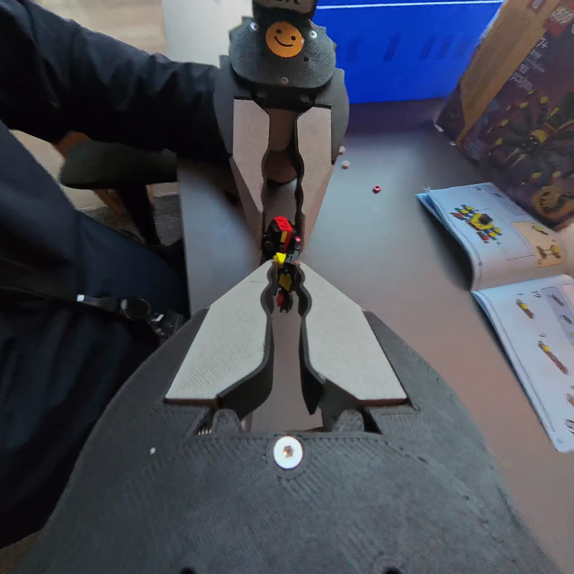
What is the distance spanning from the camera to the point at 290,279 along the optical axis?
14.6 cm

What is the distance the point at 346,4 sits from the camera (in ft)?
1.26

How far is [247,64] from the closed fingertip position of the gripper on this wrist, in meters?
0.14

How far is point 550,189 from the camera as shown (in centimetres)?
24.5

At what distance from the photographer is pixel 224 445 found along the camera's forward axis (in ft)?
0.17

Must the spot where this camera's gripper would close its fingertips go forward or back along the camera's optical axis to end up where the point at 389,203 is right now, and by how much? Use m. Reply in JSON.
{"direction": "forward", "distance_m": 0.127}

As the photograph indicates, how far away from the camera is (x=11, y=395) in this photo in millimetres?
171

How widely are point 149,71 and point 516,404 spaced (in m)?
0.46

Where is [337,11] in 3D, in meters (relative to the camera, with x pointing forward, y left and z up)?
(0.250, -0.053, 0.286)

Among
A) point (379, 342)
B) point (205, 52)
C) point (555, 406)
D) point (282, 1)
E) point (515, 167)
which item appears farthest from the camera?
point (205, 52)

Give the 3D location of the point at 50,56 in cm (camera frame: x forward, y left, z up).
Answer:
(24.3, 23.8, 23.3)

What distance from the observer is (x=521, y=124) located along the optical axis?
0.813ft

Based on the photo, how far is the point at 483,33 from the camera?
28.8 centimetres

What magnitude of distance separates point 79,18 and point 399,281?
333.8 centimetres

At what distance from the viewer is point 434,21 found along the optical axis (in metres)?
0.27

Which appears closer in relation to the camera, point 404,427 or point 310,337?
point 404,427

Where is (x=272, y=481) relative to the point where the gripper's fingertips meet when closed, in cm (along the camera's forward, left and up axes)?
(-10.7, 0.2, -5.1)

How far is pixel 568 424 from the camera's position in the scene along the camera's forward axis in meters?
0.19

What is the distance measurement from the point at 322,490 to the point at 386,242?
251 mm

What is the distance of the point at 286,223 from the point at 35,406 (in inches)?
8.90

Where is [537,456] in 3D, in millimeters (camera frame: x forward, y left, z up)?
(182, -189, -128)

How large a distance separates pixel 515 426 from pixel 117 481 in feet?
0.87

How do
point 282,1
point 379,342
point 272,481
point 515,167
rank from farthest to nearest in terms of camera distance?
1. point 515,167
2. point 282,1
3. point 379,342
4. point 272,481

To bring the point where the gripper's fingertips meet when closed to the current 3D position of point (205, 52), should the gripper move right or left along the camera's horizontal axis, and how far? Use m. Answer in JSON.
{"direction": "left", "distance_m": 0.136}

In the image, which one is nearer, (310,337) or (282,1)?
(310,337)

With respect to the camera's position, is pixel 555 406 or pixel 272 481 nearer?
pixel 272 481

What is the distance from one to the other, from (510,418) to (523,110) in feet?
0.96
